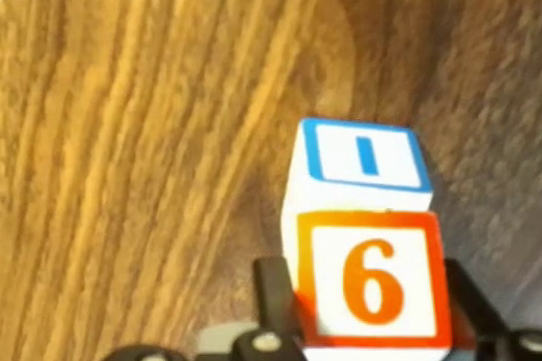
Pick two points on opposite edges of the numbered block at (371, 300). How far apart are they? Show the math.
Physical size ≈ 2.9 cm
Endpoints: (297, 300), (449, 300)
Size in the image = 449 - 297 = 152 px
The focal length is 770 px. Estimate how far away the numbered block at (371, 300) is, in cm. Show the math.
Depth = focal length × physical size / size in the image = 770 × 2.9 / 152 = 14.7 cm
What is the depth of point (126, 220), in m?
0.227
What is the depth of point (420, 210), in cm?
17.0
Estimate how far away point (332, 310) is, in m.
0.150
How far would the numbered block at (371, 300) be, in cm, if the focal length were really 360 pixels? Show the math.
Depth = focal length × physical size / size in the image = 360 × 2.9 / 152 = 6.9 cm
